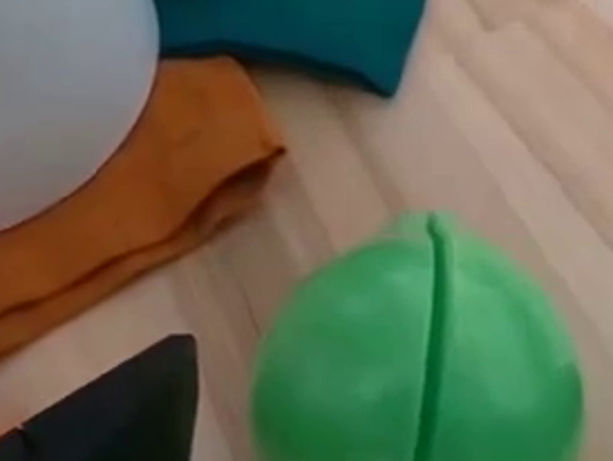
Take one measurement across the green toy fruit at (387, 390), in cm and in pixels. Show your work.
Actual size ≈ 4.6 cm
Edge pixels: (251, 390), (582, 390)
Size in the image = 582 - 251 = 331 px
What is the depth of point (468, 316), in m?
0.093
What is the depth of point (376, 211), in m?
0.154
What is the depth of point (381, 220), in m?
0.153
